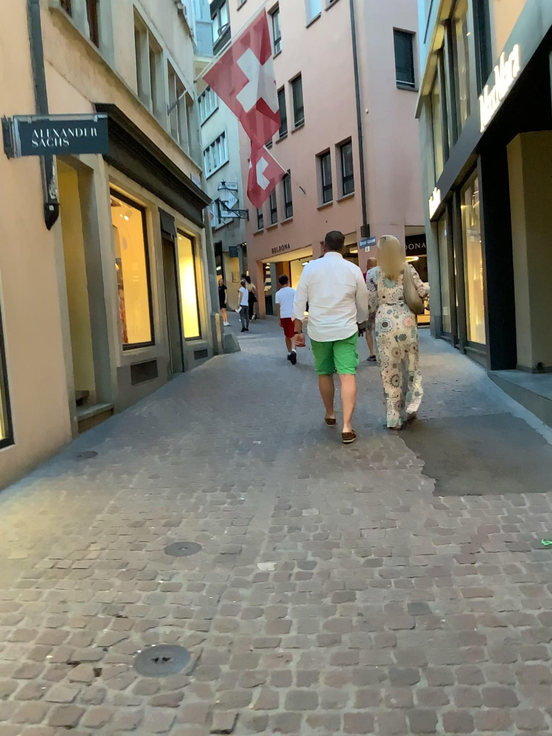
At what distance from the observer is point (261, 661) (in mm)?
2205

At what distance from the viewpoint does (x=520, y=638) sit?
2.17 metres

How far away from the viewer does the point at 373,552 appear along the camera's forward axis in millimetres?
2996

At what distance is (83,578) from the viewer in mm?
2928

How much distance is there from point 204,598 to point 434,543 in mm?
1155

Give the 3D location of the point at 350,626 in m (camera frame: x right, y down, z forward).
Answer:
(0.29, 1.03, 2.36)

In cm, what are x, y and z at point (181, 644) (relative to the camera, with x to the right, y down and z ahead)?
(-36, 109, 235)

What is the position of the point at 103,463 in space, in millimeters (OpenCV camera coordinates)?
(-1396, 839, 4977)

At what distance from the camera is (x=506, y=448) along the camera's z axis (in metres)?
4.44

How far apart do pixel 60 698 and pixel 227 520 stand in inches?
63.3

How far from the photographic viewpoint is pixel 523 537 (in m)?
2.97

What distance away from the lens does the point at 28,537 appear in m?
3.49

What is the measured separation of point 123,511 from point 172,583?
110cm

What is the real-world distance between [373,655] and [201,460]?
9.56 ft

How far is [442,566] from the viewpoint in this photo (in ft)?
9.07

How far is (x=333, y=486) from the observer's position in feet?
13.3
